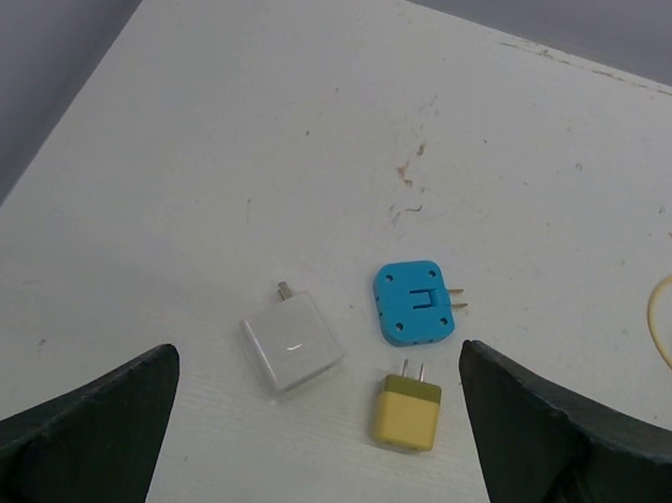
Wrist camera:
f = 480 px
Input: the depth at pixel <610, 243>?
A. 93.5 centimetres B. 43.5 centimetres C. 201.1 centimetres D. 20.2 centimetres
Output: B.
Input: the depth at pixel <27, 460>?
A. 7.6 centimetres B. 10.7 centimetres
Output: A.
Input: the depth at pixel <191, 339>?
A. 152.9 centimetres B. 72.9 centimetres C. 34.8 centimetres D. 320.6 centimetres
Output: C.
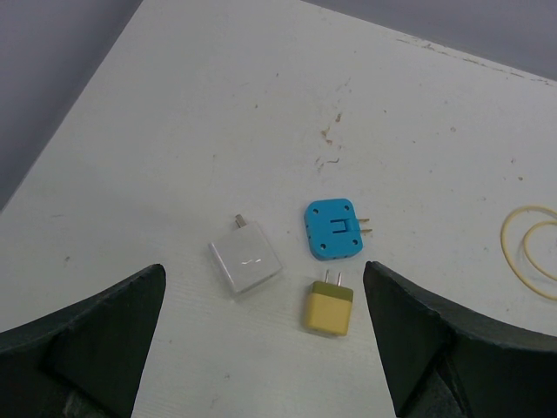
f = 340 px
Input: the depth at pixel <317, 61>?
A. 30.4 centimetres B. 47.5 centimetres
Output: B.
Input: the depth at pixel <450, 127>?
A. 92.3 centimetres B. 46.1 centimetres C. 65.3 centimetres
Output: B.
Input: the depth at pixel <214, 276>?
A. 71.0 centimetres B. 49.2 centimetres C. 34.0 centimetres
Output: C.
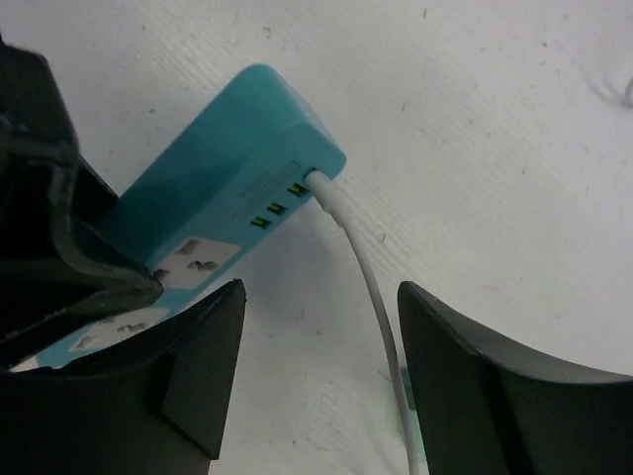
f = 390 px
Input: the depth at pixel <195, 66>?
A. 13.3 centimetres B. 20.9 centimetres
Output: B.
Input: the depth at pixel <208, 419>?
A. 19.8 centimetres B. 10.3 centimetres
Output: B.
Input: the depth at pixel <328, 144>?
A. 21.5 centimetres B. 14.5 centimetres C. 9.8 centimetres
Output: B.
